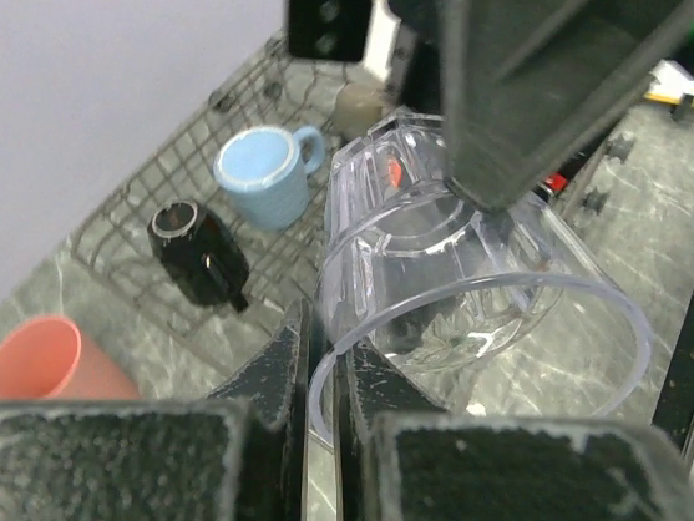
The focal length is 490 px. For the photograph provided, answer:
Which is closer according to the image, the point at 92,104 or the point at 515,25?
the point at 515,25

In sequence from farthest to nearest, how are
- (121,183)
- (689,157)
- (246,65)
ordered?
1. (246,65)
2. (121,183)
3. (689,157)

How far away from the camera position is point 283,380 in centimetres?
9.1

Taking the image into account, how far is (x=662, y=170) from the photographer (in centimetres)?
57.3

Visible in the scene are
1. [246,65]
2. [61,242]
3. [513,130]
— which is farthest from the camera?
[246,65]

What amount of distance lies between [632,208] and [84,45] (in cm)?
67.0

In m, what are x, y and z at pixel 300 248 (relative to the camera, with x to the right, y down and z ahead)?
(-0.056, -0.014, 0.588)

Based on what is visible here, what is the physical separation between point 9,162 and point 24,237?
101 millimetres

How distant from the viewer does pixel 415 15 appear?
0.18m

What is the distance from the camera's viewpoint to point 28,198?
0.59 meters

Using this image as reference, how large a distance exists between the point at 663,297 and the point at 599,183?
153 millimetres

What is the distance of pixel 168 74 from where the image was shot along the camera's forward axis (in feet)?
2.27

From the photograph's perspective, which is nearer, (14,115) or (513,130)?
(513,130)

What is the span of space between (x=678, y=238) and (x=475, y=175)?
52.9cm

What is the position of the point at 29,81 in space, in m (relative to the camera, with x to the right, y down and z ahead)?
(-0.363, -0.204, 0.536)

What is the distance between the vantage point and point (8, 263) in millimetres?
600

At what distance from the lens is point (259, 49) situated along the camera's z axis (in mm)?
825

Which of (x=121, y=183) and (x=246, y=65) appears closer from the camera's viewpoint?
(x=121, y=183)

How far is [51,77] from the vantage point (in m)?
0.56

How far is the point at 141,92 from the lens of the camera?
66.5cm

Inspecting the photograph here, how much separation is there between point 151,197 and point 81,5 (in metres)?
0.24

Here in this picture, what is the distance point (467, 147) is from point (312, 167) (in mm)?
524

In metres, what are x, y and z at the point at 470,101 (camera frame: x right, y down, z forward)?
(0.029, -0.037, 0.115)
